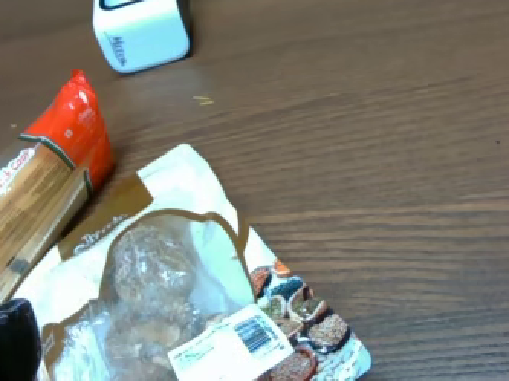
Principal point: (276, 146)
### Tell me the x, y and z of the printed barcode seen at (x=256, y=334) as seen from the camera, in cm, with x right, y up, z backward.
(-0.9, -8.6, -22.6)

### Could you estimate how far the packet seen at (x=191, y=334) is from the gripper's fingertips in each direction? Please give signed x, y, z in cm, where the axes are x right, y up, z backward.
(-4.1, -5.5, -14.3)

